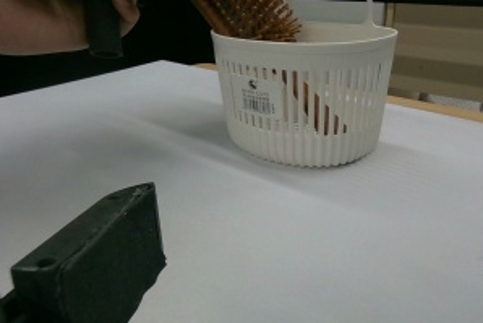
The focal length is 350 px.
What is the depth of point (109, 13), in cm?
28.4
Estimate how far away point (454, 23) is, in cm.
125.0
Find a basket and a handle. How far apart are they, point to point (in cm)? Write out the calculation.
Basket: pixel (303, 88), depth: about 26.2 cm
Handle: pixel (101, 15), depth: about 28.1 cm
Gap in the image plane: about 17.4 cm
Depth gap = 28.1 - 26.2 = 1.9 cm
Distance = sqrt(gap in the image plane^2 + depth gap^2) = sqrt(17.4^2 + 1.9^2) = 17.5 cm
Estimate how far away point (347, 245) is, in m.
0.218
